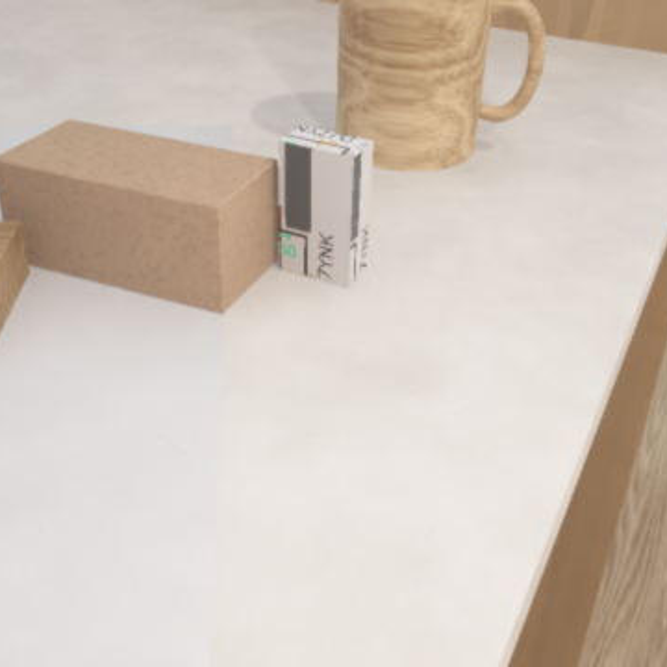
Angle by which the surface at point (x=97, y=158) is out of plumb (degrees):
90
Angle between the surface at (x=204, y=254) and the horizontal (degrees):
90
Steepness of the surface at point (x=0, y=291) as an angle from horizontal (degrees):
90
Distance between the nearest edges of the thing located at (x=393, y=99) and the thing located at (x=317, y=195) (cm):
12.0
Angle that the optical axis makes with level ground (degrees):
33
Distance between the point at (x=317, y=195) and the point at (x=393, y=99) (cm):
14.3
